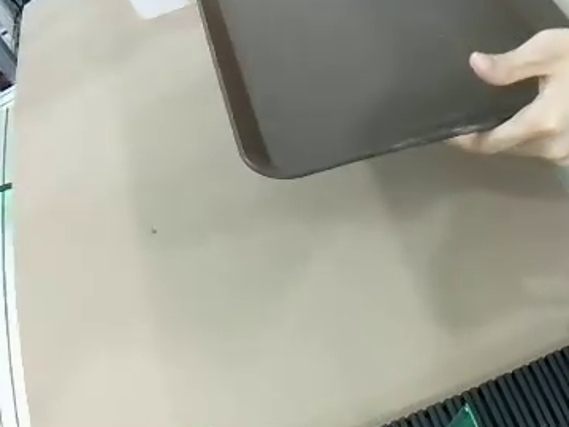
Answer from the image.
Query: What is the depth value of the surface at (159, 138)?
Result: approximately 0.673 m
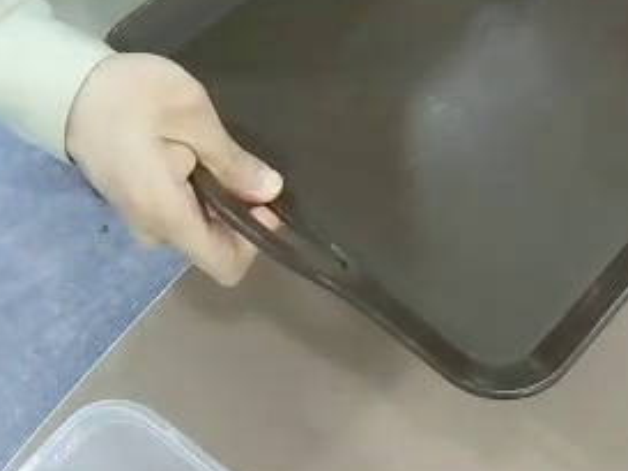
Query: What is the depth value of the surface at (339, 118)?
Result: approximately 0.451 m
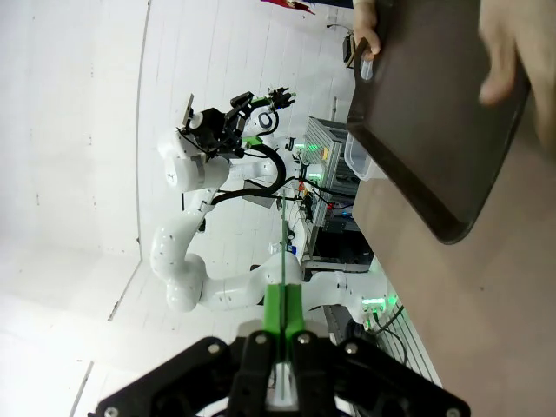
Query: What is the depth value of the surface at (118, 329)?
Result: approximately 2.559 m
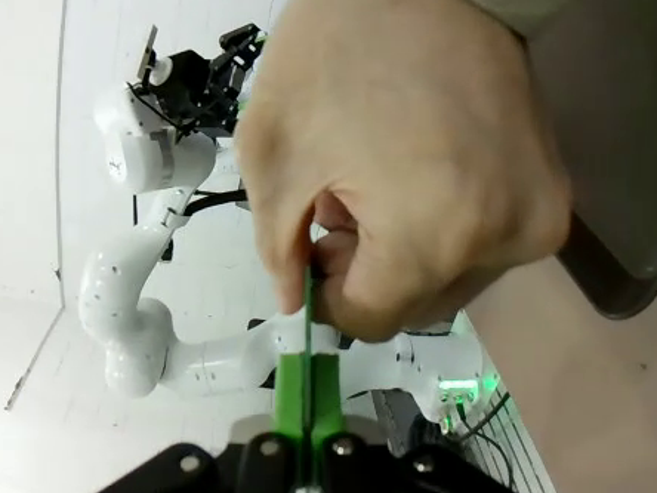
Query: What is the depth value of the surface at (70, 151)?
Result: approximately 2.917 m
